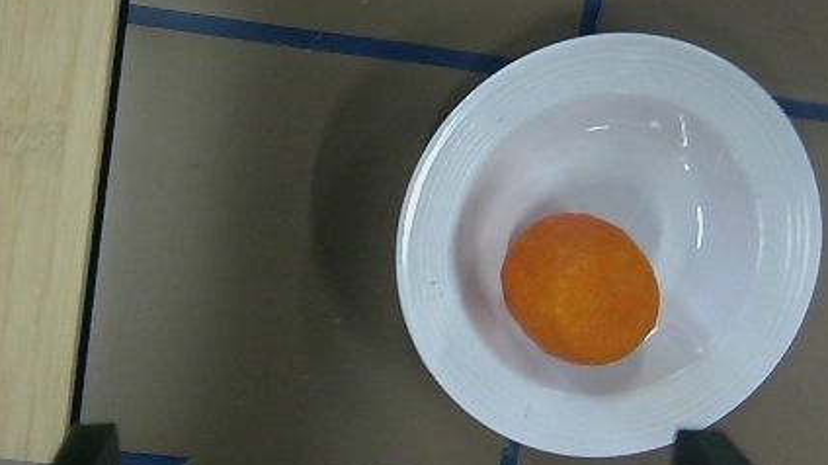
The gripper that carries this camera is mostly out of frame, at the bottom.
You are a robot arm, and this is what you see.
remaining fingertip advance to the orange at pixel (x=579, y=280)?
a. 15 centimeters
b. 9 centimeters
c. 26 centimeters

c

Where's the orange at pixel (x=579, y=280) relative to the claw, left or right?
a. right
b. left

a

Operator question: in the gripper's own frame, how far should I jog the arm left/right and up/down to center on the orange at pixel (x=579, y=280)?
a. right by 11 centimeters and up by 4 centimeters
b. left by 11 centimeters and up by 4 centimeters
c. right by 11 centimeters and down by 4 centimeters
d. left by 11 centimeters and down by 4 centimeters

c

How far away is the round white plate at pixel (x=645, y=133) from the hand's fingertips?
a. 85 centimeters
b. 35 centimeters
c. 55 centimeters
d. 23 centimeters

b

